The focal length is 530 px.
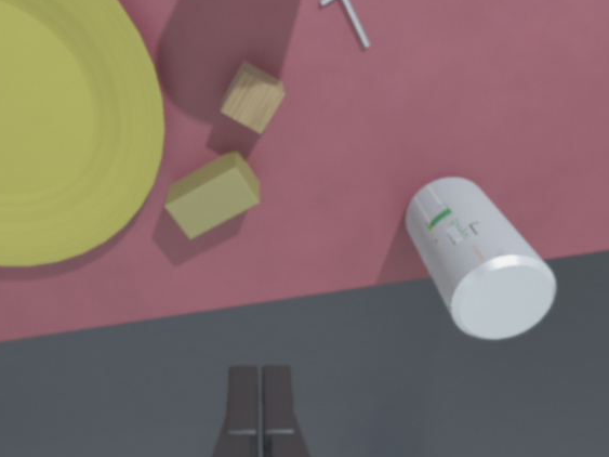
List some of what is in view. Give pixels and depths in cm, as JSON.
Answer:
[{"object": "cube", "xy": [252, 98], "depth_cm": 35.5}, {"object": "block", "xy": [213, 194], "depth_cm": 38.0}, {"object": "hex key", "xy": [349, 12], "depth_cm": 36.0}, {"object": "can", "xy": [478, 260], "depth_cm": 33.7}]

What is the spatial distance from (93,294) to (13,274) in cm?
6.8

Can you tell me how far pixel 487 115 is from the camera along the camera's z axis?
0.411 meters

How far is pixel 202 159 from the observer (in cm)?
40.7

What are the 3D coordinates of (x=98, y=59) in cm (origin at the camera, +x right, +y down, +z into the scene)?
(-14.0, -11.5, 35.4)

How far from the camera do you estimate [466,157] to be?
1.402 ft

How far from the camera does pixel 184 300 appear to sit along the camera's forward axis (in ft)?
1.549

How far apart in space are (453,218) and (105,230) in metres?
0.260

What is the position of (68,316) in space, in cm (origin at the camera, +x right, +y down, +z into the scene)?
(-21.2, 7.9, 47.0)

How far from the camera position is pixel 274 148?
40.9 cm

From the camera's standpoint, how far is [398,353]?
1.775m

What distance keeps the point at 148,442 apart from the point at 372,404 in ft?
2.642

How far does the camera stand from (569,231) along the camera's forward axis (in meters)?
0.471

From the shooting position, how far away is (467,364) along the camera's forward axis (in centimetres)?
182.6
